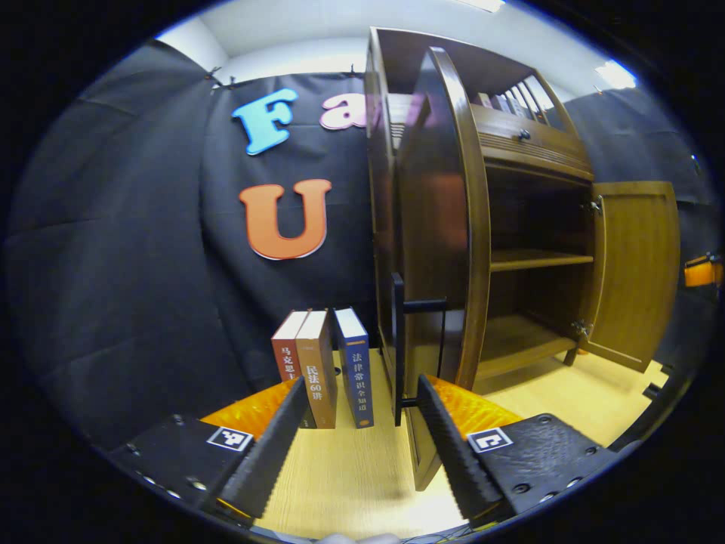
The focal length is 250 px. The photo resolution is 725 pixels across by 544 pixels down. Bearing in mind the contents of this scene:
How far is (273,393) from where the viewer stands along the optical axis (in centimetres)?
11.1

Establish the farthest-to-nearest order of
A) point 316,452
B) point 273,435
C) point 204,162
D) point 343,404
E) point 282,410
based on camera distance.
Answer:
point 204,162, point 343,404, point 316,452, point 282,410, point 273,435

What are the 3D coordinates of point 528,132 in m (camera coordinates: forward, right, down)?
(0.328, 0.338, -0.329)

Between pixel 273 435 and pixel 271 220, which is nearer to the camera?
pixel 273 435

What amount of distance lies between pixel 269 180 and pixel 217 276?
1.378 ft

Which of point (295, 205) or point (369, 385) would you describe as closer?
point (369, 385)

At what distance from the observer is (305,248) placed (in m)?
0.802

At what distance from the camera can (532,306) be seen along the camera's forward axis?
731mm

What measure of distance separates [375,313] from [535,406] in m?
0.645

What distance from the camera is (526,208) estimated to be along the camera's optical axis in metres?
0.710

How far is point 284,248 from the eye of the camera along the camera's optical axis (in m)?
0.790

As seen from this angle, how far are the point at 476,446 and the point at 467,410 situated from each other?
0.034 m

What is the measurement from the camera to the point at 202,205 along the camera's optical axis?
2.174 ft

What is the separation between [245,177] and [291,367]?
732mm

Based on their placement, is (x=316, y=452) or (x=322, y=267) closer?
(x=316, y=452)

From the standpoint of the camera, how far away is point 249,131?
690 millimetres

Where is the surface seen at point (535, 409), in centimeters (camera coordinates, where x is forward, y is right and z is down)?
(38.1, 42.0, 37.9)

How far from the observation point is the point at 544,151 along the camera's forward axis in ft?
1.183

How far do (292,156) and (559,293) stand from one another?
105.6 centimetres

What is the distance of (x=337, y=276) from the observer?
0.836 m

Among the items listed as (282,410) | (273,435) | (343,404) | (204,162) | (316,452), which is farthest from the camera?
(204,162)

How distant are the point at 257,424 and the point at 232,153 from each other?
937 mm

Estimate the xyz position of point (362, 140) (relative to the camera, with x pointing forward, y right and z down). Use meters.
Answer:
(0.781, -0.002, -0.555)
